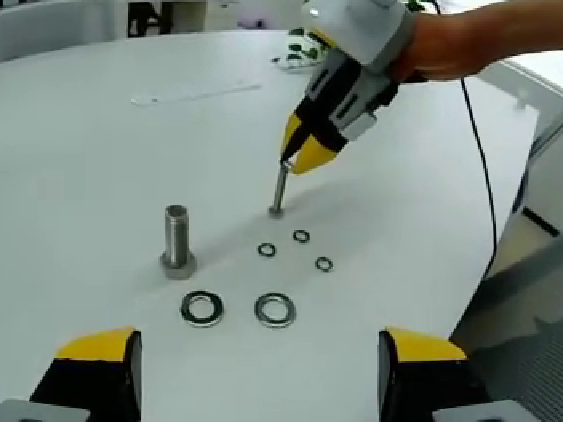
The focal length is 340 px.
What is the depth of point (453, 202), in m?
0.453
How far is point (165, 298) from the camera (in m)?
0.271
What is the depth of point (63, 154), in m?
0.430
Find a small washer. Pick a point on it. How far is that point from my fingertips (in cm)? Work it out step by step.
Where the fingertips would meet: at (259, 344), depth ≈ 11.6 cm
Small washer: at (192, 298), depth ≈ 27.5 cm
Ahead = object depth − fingertip depth = 27.5 − 11.6 = 15.9 cm
Right of the fingertips ≈ -5.2 cm
Down from the fingertips ≈ 3.7 cm
Total distance = √(ahead² + right² + down²) = √(15.9² + (-5.2)² + 3.7²) = 17.1 cm
